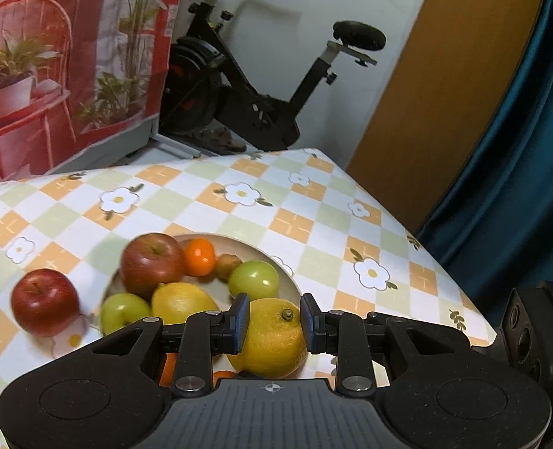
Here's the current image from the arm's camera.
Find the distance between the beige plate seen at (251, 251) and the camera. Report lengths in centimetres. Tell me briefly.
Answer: That's 30.5 centimeters.
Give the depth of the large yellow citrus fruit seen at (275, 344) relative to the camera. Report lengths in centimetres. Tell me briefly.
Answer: It's roughly 13.4 centimeters from the lens.
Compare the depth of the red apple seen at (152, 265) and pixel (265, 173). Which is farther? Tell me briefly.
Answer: Farther: pixel (265, 173)
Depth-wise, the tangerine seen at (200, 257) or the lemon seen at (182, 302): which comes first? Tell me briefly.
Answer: the lemon
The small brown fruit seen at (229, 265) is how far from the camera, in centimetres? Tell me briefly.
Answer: That's 27.7 centimeters.
